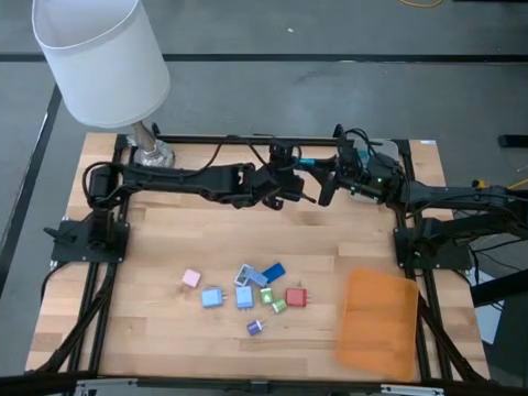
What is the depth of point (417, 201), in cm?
78.3
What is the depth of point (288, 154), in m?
0.79
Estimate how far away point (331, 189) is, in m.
0.81
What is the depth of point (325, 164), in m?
0.89
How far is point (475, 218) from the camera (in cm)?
80.7
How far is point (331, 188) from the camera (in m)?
0.81
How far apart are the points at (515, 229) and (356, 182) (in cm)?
32.6
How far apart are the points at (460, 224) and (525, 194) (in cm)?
15.5
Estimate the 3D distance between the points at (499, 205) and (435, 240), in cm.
22.8
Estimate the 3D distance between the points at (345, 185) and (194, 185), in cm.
37.3
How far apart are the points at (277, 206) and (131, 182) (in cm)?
35.7
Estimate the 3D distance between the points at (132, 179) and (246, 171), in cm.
22.8
